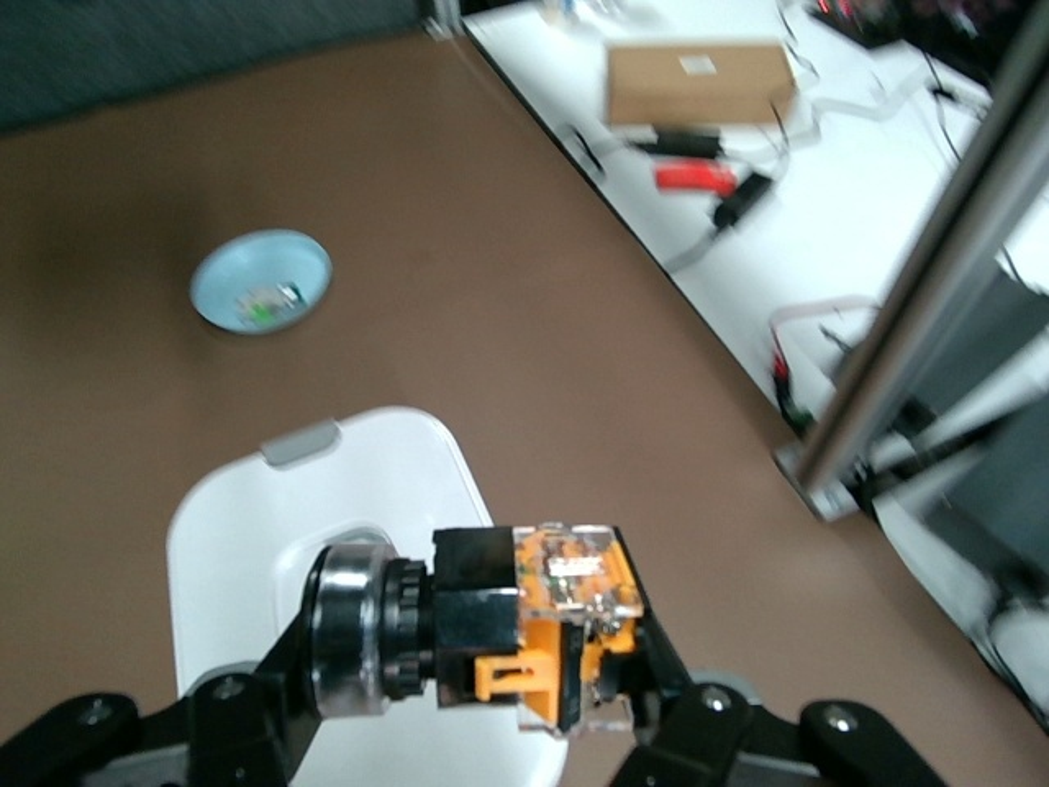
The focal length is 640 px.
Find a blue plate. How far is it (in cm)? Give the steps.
Location: (264, 279)
Opposite edges: (201, 312), (323, 251)
Apparent span = √((323 - 201)² + (312 - 251)²) = 136 px
Real span ≈ 18.1 cm
Distance from the camera = focal length × real span / apparent span = 640 × 18.1 / 136 = 85.2 cm
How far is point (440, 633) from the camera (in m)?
0.118
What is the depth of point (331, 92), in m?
1.202
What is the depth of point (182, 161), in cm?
109.1
